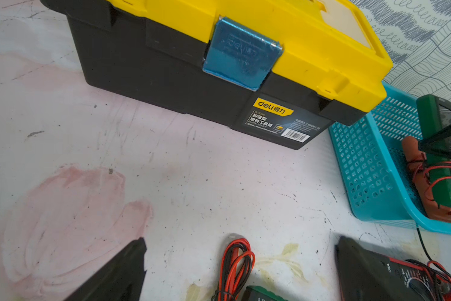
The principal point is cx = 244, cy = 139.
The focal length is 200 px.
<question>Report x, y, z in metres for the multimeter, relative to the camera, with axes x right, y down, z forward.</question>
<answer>(0.323, 0.071, 0.322)</answer>
